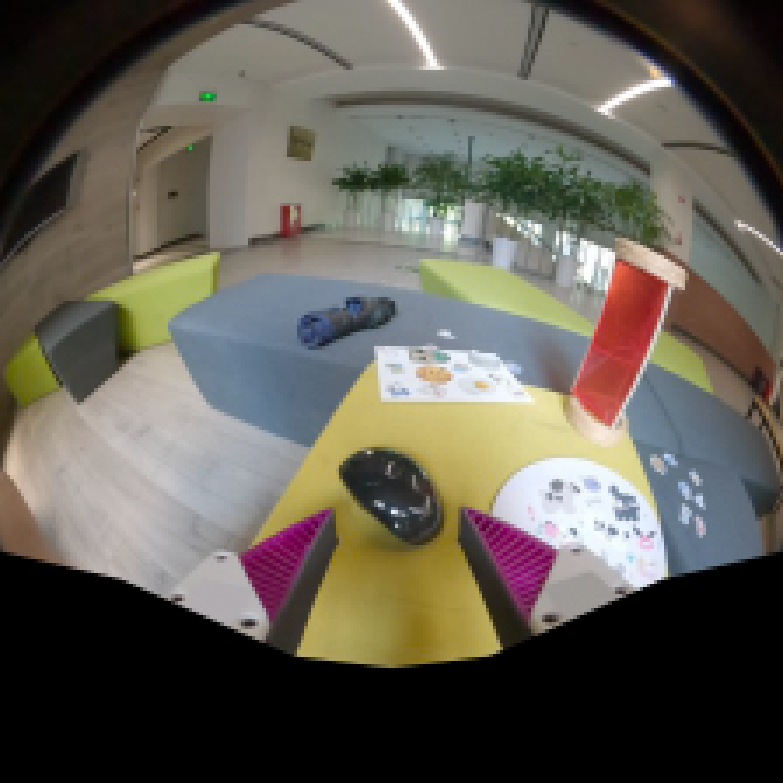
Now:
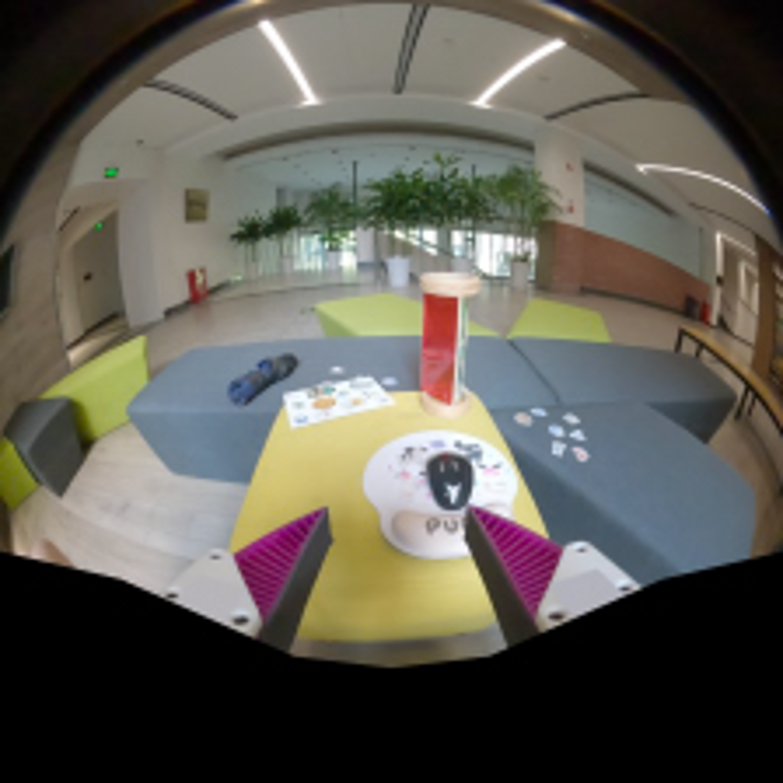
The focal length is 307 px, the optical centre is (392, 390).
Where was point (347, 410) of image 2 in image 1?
[468, 394]
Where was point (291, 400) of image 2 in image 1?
[385, 358]
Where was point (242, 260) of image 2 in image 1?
[342, 207]
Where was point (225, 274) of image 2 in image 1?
[321, 216]
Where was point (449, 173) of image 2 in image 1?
[569, 168]
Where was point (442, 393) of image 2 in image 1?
[601, 407]
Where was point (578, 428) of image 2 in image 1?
[700, 492]
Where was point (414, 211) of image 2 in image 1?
[530, 196]
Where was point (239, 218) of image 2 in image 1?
[345, 165]
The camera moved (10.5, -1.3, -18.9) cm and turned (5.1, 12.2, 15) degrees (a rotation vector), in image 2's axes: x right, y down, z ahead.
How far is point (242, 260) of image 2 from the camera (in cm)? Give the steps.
Same point in image 1: (342, 207)
Lens distortion: too large to triangulate
Depth ≈ 588.1 cm
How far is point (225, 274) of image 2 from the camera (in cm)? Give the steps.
Same point in image 1: (321, 216)
Lens distortion: too large to triangulate
Depth ≈ 531.1 cm
